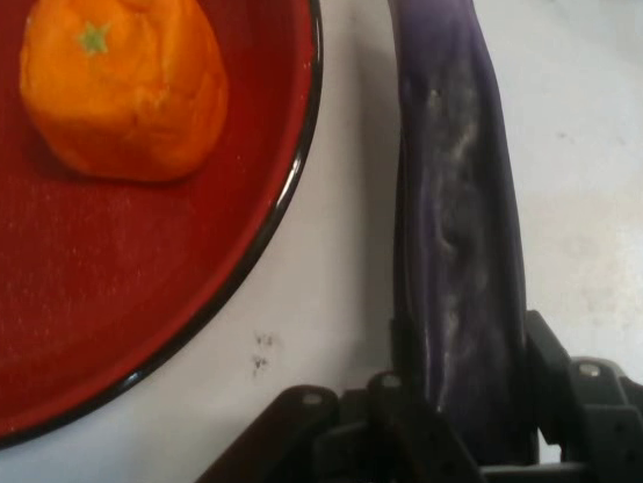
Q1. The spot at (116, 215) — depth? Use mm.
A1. ~238 mm.

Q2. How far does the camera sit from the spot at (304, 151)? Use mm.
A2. ~207 mm.

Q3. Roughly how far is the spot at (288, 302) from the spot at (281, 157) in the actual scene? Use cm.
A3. ~5.1 cm.

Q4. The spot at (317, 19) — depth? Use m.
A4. ~0.215 m.

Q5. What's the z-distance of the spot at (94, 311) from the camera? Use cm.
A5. ~23.2 cm.

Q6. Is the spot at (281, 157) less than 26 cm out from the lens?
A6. Yep.

